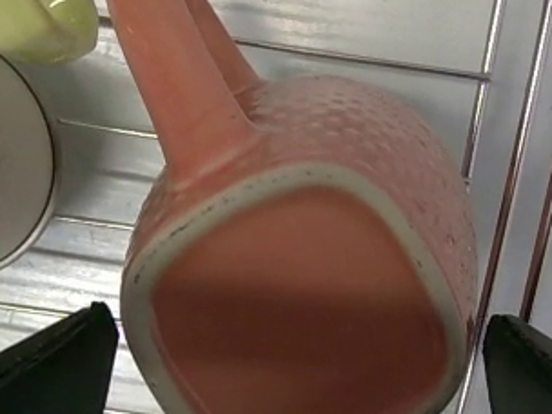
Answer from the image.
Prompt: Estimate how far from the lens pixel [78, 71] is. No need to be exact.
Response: 9 inches

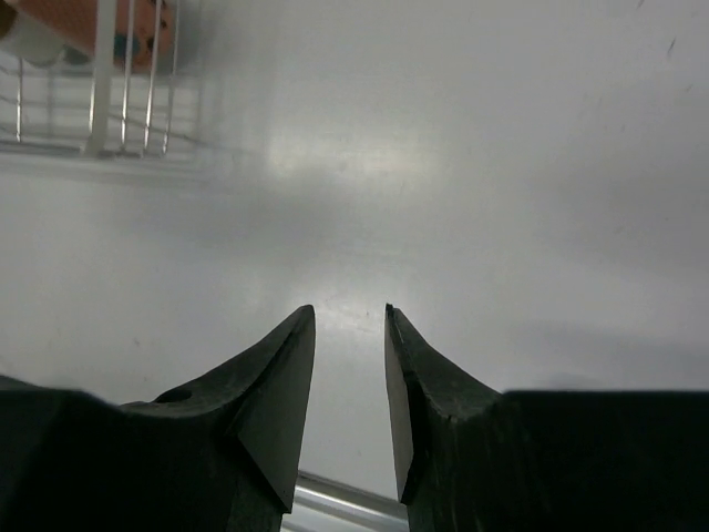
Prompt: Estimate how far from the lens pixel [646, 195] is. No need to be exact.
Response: 12 inches

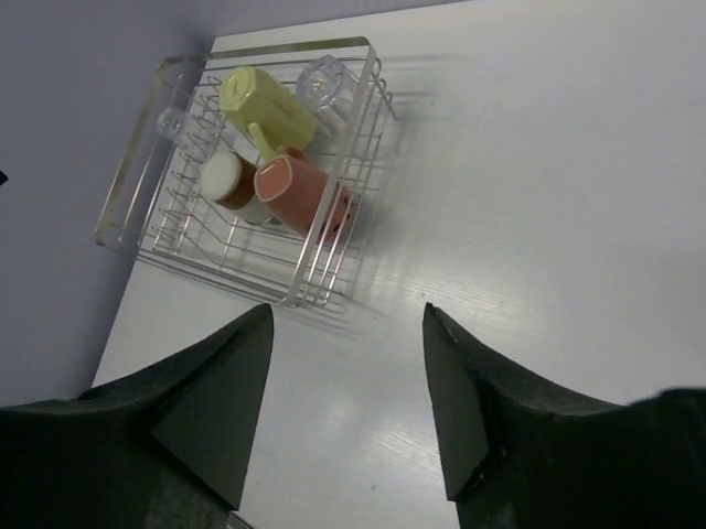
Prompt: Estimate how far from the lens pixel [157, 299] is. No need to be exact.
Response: 28 inches

